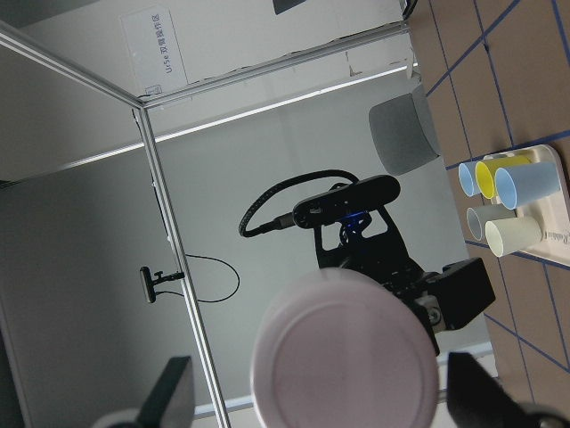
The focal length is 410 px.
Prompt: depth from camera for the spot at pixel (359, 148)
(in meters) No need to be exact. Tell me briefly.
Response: The spot at pixel (359, 148) sits 2.26 meters from the camera.

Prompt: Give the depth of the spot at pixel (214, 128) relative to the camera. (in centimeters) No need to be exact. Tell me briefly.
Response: The depth of the spot at pixel (214, 128) is 235 centimeters.

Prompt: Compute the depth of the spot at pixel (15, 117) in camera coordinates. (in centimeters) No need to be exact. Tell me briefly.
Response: The z-distance from the camera to the spot at pixel (15, 117) is 248 centimeters.

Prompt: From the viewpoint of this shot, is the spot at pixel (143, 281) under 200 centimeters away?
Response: yes

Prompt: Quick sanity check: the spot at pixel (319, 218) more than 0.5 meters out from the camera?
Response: no

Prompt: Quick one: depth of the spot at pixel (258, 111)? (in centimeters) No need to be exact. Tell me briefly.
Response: Seen from the camera, the spot at pixel (258, 111) lies at a depth of 232 centimeters.

